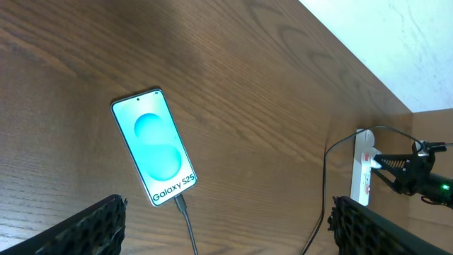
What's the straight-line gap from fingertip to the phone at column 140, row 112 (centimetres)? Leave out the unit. 23.5
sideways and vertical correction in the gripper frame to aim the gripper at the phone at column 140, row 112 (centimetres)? left by 11.3 / down by 3.9
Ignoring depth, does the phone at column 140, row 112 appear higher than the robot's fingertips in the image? yes
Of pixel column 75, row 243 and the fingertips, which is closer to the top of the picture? the fingertips
